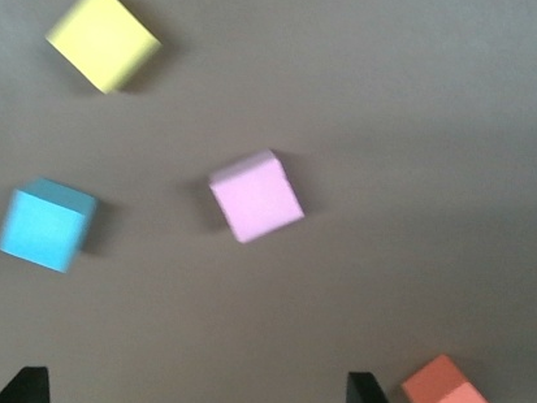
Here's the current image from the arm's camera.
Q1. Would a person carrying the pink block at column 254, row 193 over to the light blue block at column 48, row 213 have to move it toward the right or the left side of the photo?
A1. left

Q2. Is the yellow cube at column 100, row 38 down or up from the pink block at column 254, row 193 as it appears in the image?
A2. up

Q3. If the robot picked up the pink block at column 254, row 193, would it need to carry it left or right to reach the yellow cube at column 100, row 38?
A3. left

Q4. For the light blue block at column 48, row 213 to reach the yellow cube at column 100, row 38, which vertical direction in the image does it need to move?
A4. up

